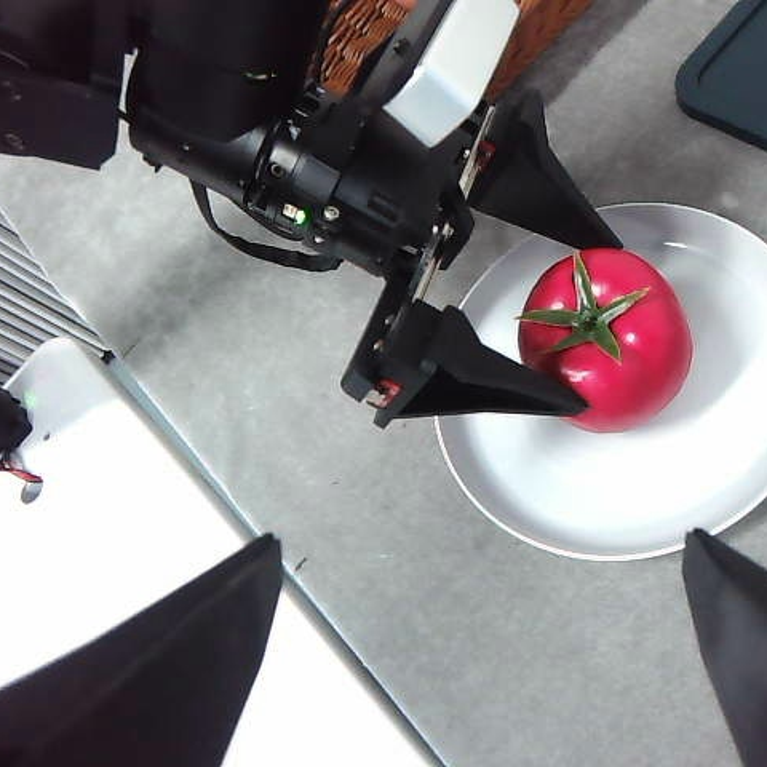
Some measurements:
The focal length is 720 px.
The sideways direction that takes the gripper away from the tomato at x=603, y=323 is left.
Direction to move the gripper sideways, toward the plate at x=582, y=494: right.
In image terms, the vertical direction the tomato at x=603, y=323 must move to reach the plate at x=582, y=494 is down.
